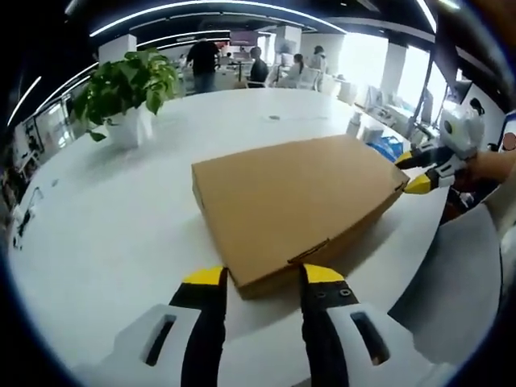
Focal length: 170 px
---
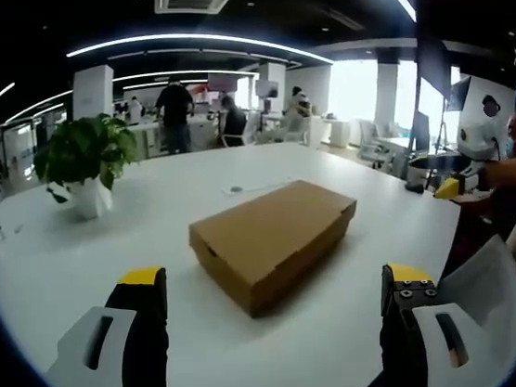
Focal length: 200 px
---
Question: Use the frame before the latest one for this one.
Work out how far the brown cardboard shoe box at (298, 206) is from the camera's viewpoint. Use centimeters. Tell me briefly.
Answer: It's about 14.7 centimetres away.

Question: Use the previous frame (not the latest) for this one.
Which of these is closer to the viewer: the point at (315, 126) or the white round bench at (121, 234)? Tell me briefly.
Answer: It's the white round bench at (121, 234).

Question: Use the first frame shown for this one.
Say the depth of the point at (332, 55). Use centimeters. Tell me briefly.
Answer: That's 386.4 centimetres.

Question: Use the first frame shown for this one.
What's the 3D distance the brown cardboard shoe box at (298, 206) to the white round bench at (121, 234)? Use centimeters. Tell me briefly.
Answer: Somewhere around 28.2 centimetres.

